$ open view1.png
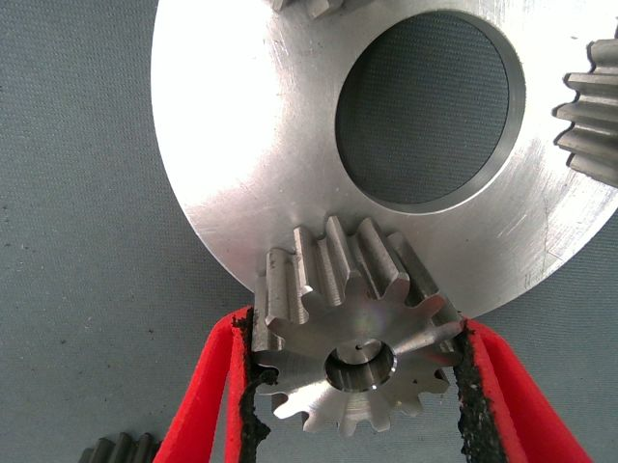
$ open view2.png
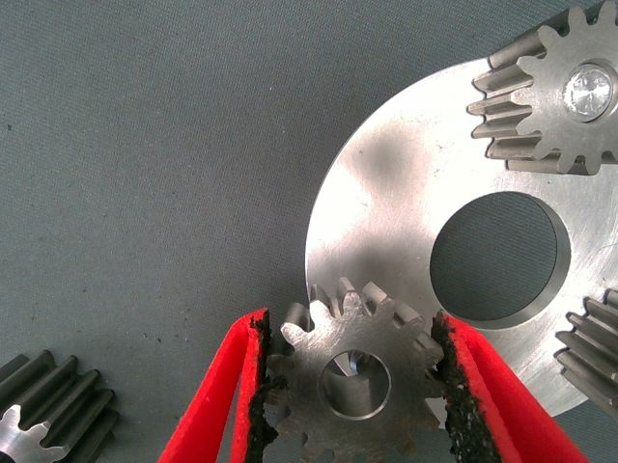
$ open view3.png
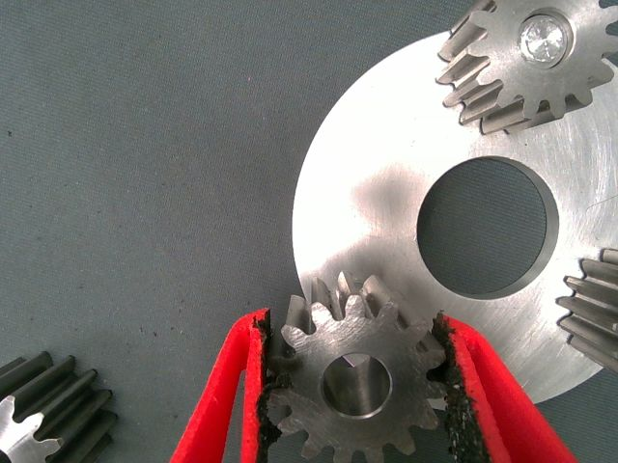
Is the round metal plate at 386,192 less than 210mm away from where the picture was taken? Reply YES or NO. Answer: YES
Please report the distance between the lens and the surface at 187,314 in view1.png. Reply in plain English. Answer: 119mm.
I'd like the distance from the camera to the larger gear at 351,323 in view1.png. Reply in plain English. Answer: Roughly 78mm.
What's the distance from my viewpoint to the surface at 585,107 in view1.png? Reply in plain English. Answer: About 93mm from the camera.
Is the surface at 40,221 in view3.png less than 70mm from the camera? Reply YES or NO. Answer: NO
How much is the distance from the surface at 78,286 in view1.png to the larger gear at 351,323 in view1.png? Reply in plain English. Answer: approx 82mm
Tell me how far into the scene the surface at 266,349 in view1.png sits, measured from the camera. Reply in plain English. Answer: About 79mm.
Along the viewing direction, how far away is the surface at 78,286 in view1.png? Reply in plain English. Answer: Its depth is about 109mm.
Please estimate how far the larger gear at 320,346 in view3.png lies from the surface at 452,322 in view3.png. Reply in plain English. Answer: Straight line: 31mm.
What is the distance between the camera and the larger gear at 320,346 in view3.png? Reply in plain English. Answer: About 79mm.
